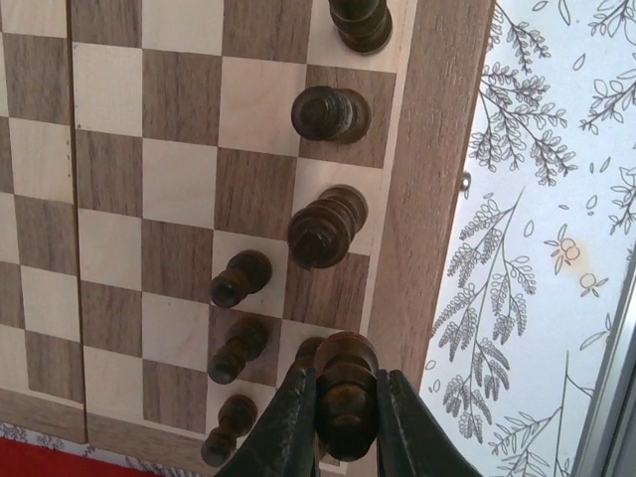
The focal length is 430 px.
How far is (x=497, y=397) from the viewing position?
18.1 centimetres

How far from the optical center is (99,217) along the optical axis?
0.570ft

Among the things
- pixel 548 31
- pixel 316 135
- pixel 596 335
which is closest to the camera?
pixel 316 135

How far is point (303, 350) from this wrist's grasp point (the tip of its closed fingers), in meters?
0.071

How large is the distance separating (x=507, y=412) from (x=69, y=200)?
0.665ft

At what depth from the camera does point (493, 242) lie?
0.166 meters

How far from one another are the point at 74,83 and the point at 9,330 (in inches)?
4.59

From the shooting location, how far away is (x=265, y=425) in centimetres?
6.7

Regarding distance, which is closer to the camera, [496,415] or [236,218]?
[236,218]

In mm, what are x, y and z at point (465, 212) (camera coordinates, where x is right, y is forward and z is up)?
(58, 166, 10)

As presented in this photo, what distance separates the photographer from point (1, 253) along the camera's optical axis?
0.190m

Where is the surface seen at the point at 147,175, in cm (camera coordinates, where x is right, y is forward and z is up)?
(-6.4, 16.5, 2.4)

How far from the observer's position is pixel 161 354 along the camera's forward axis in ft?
0.602

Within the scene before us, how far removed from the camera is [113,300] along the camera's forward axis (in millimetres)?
182

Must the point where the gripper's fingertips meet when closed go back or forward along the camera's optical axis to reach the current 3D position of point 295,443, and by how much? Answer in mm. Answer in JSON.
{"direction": "back", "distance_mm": 32}

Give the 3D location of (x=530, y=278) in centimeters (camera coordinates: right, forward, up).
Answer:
(8.4, 16.6, -1.6)

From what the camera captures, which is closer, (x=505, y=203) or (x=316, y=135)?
(x=316, y=135)

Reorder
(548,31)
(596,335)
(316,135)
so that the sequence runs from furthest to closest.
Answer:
(596,335) → (548,31) → (316,135)

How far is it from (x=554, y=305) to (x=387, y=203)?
0.270ft

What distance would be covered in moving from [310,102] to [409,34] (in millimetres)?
57

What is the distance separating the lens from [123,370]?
19.0cm

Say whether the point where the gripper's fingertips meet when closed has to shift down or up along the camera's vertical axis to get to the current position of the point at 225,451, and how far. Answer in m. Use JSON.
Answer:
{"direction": "down", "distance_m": 0.044}

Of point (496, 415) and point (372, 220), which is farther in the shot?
point (496, 415)

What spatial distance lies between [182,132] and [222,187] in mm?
24

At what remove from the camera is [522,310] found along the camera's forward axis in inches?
6.68

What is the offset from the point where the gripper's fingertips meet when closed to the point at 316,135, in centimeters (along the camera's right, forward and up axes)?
(-0.7, 0.7, 5.9)

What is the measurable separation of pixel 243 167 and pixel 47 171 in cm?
8.3
